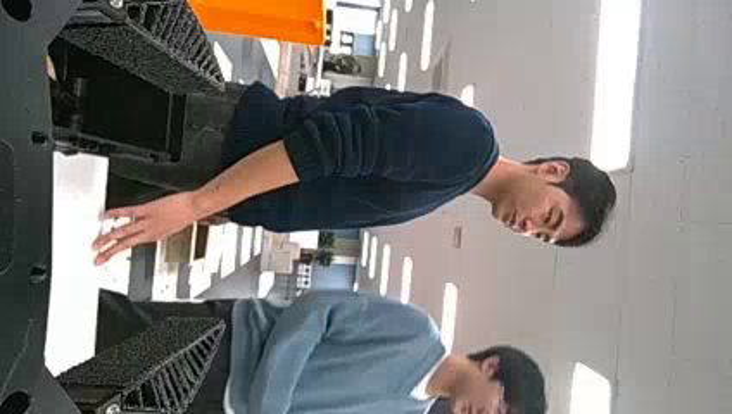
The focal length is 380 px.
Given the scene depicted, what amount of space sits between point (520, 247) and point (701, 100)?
5.419 feet

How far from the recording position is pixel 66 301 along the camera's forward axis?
51.0cm

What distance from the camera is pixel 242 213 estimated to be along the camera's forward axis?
83.3 centimetres

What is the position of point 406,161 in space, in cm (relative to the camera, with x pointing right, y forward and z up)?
(7.2, 67.2, 7.9)

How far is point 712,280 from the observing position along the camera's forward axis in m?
1.542

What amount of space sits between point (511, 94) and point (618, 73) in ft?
4.852

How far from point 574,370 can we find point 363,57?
23.087 ft

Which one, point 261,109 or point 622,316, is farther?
point 622,316

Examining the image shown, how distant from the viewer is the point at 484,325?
3549 mm

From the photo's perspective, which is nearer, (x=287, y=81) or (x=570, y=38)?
(x=570, y=38)

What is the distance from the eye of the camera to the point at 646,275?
1853mm

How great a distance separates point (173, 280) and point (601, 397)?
289.5 centimetres

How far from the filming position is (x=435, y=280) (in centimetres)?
512.0

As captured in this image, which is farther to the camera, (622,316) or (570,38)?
(570,38)

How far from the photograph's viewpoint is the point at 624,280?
1994mm

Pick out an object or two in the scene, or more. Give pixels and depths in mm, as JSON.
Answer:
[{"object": "toolbox", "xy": [130, 111], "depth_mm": 478}]

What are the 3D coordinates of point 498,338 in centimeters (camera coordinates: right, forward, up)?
(115.9, 328.1, -117.8)

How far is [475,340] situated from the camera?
145.84 inches
